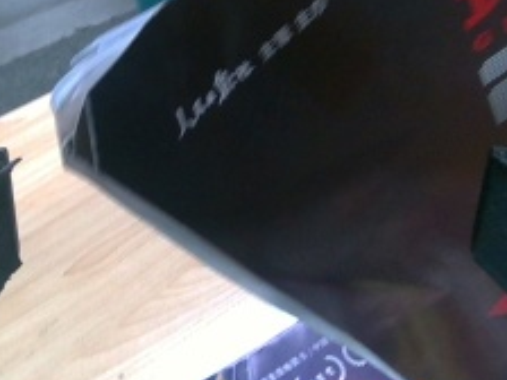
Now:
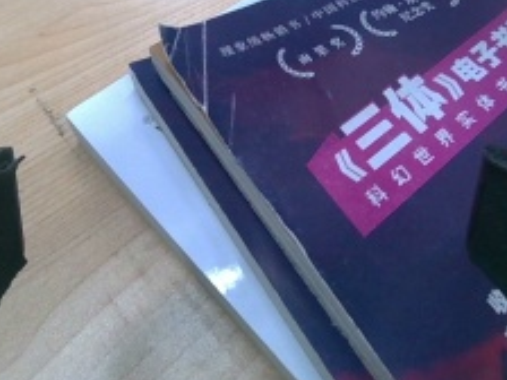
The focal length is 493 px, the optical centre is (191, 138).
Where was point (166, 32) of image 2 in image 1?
[226, 372]
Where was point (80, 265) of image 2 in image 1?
out of view
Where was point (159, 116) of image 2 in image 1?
out of view
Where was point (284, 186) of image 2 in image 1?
out of view
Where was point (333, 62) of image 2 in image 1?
out of view
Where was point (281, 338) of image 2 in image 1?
out of view
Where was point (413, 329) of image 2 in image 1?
out of view
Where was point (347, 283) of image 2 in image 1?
out of view
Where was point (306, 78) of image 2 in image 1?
out of view
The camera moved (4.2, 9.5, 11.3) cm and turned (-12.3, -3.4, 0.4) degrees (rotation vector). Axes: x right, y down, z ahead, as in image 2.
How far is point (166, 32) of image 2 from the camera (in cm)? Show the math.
In image 1: (226, 372)
Lens distortion: small
With the camera's turn undone = (226, 372) rotated by (12.3, 3.4, -0.4) degrees = (253, 253)
Parallax in y = 253 - 32 = 221 px
Pixels from centre = 253 - 138 = 115 px
Depth = (focal length × move down - pixels from centre × move ahead) / parallax = (493 × 9.5 - 115 × 11.3) / 221 = (4683.5 - 1299.5) / 221 = 3384 / 221 = 15.3 cm
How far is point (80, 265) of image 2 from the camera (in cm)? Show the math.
In image 1: out of view, so can't triangulate
Depth ≈ 15.7 cm
